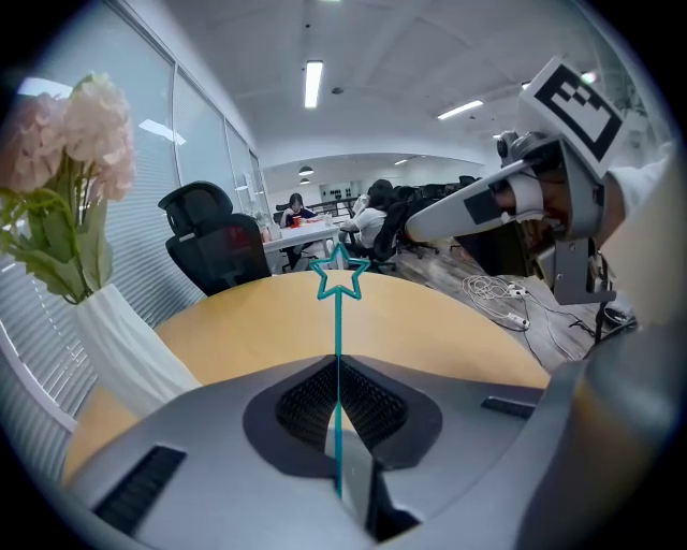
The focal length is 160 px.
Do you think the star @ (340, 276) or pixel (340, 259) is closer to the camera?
Pretty sure it's the star @ (340, 276).
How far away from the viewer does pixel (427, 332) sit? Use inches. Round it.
10 inches or so.
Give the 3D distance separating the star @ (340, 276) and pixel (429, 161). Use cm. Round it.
I get 657 centimeters.
